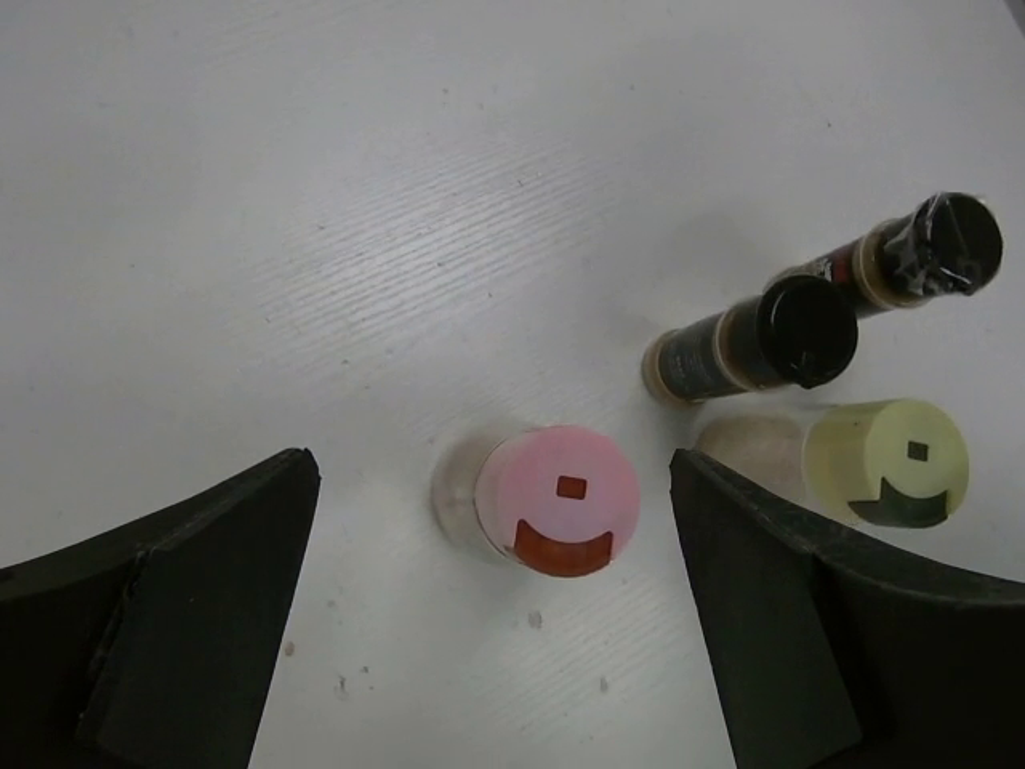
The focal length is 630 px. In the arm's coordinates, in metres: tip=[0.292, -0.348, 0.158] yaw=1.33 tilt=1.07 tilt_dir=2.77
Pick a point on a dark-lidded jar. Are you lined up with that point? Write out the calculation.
Dark-lidded jar: at (791, 335)
Going straight down, the gripper lands at: (433, 480)
Error right in the picture ~ 0.115 m
Error up in the picture ~ 0.047 m
Picture right, in the arm's axes = (cos(yaw), sin(yaw)) = (cos(1.33), sin(1.33)) = (0.238, 0.971)
Picture up, in the arm's axes = (-sin(yaw), cos(yaw)) = (-0.971, 0.238)
Move = error right * picture right + error up * picture up = 0.115 * (0.238, 0.971) + 0.047 * (-0.971, 0.238) = (-0.018, 0.123) m
Target = tip + move = (0.292, -0.348) + (-0.018, 0.123) = (0.274, -0.225) m
Distance to move = sqrt((-0.018)**2 + 0.123**2) = 0.124 m
Lined up (within 0.02 m)? 0.124 >= 0.02, so no
